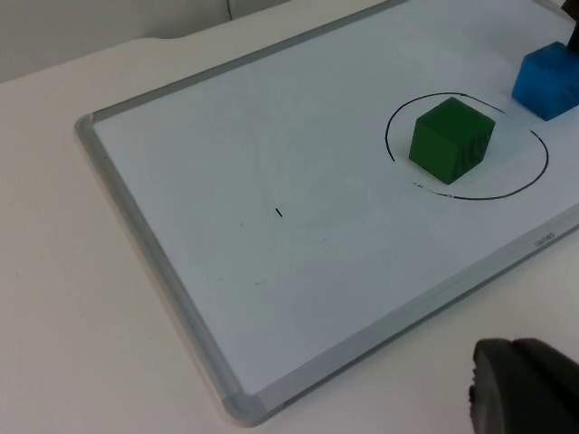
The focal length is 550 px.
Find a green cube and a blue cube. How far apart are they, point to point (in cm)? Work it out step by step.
Green cube: pixel (451, 139), depth ≈ 48.2 cm
Blue cube: pixel (549, 80), depth ≈ 54.4 cm
Difference in the image plane ≈ 13.0 cm
Depth difference = 54.4 - 48.2 = 6.2 cm
Straight-line distance = √(difference in the image plane² + depth difference²) = √(13.0² + 6.2²) = 14.4 cm
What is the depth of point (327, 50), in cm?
66.8
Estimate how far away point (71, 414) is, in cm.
39.5
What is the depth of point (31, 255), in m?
0.49
